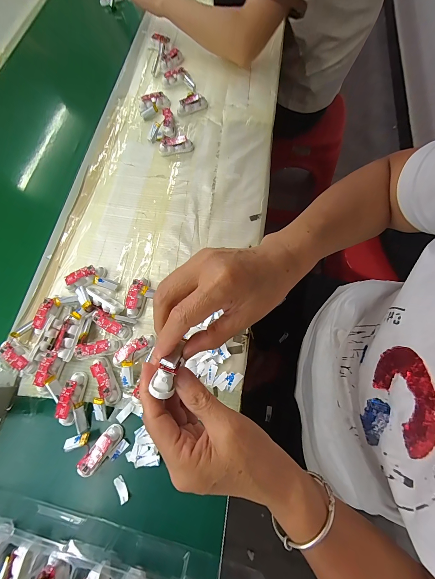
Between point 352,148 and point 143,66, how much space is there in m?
1.264

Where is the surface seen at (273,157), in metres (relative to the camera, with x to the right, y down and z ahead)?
(0.199, -0.465, 0.887)

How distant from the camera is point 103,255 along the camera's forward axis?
15.77 inches

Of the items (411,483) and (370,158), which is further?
(370,158)

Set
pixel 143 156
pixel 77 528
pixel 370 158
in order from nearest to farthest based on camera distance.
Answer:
1. pixel 77 528
2. pixel 143 156
3. pixel 370 158

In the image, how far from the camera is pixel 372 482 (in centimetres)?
32.1

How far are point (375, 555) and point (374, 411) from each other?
4.47 inches

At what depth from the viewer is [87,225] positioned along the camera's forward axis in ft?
1.370

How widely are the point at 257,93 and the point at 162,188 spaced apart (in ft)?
0.951

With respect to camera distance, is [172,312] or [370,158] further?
[370,158]

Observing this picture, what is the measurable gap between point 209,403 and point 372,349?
0.662 ft

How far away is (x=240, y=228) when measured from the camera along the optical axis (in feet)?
1.314

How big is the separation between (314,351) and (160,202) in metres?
0.353

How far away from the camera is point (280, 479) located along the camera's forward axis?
193 mm

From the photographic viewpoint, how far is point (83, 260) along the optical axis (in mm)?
398

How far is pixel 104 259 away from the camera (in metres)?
0.398

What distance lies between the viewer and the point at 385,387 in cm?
25.7

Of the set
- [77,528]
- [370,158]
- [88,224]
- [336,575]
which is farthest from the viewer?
[370,158]

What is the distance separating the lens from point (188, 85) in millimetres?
512

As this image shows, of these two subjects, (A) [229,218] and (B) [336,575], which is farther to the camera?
(A) [229,218]

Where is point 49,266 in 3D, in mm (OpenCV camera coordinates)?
(-265, -36, 397)

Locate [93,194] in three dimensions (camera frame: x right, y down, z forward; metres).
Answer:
(-0.217, -0.166, 0.439)

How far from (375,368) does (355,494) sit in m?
0.209
